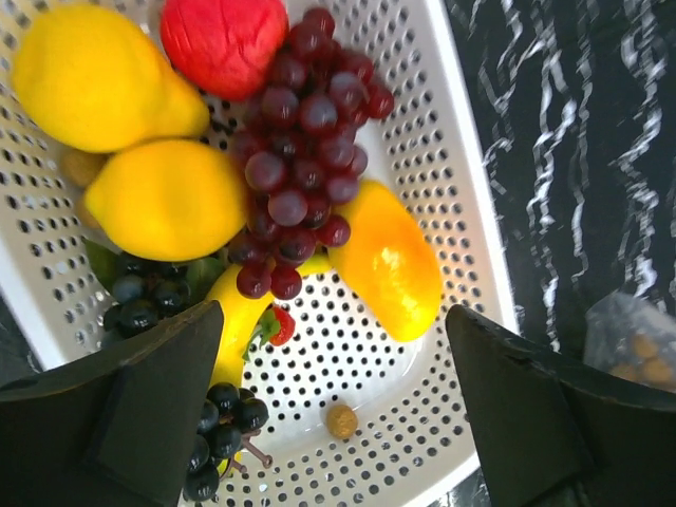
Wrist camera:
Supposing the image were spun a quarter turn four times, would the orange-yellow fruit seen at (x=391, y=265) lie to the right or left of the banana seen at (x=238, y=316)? Right
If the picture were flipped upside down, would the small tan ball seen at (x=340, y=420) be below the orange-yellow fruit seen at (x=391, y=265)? No
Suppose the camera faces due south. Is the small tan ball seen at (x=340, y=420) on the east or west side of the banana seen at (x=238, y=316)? West
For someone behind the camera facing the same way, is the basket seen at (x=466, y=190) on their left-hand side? No
